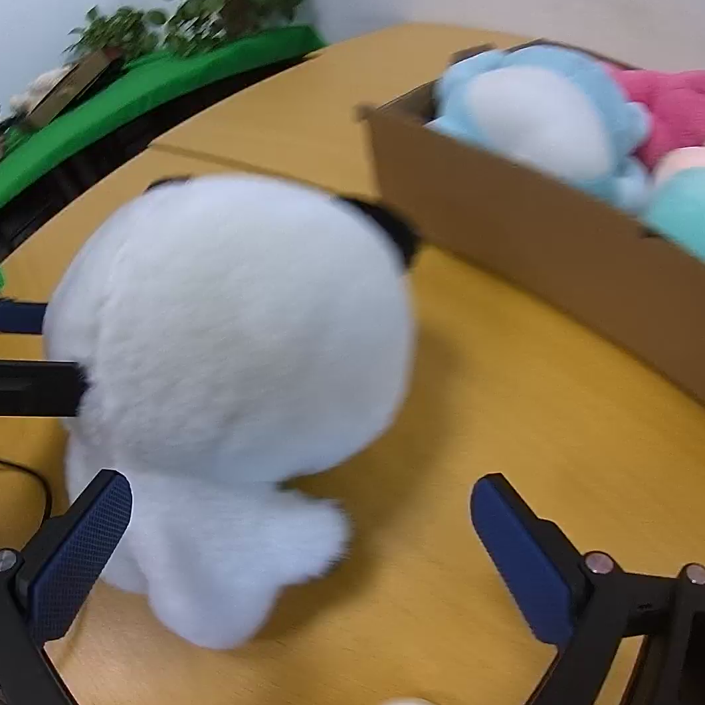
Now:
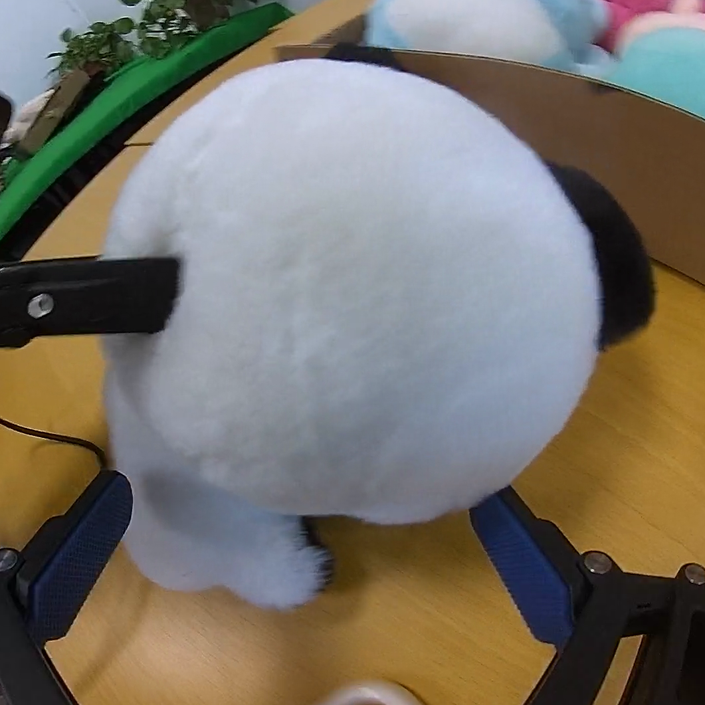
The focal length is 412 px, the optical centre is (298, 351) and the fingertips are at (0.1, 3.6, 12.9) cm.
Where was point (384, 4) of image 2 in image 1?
[461, 82]
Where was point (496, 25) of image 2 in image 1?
[563, 135]
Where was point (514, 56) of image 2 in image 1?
[570, 172]
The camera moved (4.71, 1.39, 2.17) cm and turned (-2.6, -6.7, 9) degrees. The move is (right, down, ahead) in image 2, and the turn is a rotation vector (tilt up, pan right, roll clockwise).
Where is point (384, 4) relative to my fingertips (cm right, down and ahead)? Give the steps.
Match in image 1: (461, 82)
Lens distortion: large, but it mostly cancels out here
Corrected for the turn = (461, 82) rotated by (2.6, 6.7, -9) degrees = (476, 12)
Parallax in x = 476 − 384 = 92 px
Pixels from centre = 476 − 298 = 178 px
Depth = (focal length × move right − pixels from centre × move ahead) ÷ parallax = (412 × 4.71 − 178 × 2.17) ÷ 92 = (1940.52 − 386.26) ÷ 92 = 1554.26 ÷ 92 = 16.9 cm
Right of the camera ≈ 4.9 cm
Down from the camera ≈ -20.0 cm
Offset = (right, down, depth) − fingertips = (4.9, -20.0, 16.9) − (0.1, 3.6, 12.9) = (4.8, -23.6, 4.0) cm
Between the fingers? no
